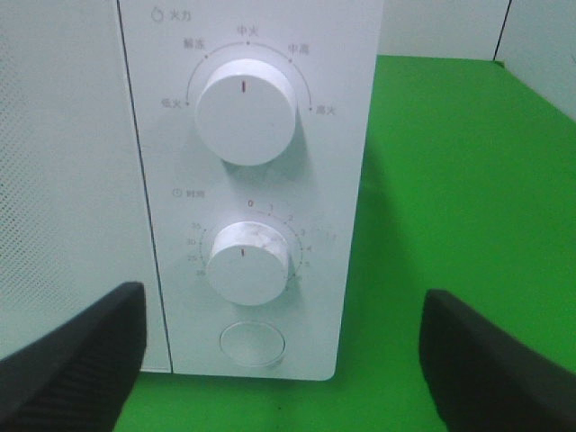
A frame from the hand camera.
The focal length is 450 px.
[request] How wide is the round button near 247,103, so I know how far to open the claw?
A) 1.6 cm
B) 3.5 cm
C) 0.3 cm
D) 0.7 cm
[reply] B
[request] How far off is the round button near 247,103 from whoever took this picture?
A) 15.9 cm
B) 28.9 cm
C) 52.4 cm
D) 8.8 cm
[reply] A
